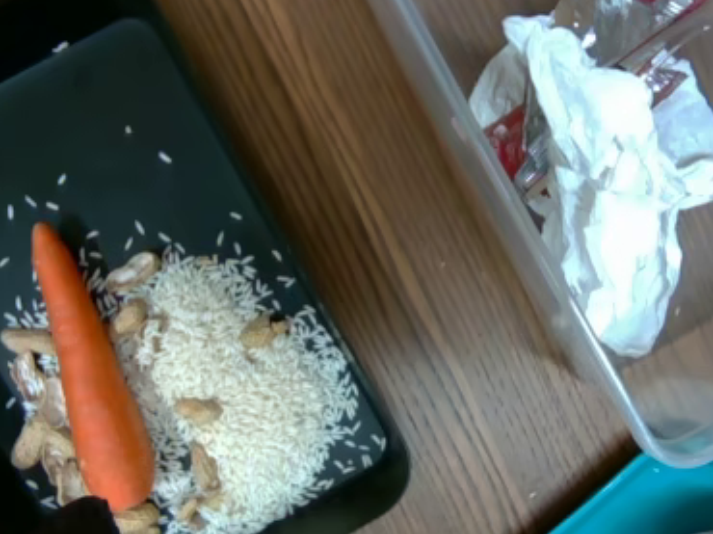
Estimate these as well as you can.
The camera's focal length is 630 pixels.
viewer distance to the carrot at pixel x=105, y=417 ... 279 mm
the carrot at pixel x=105, y=417 major axis length ... 127 mm
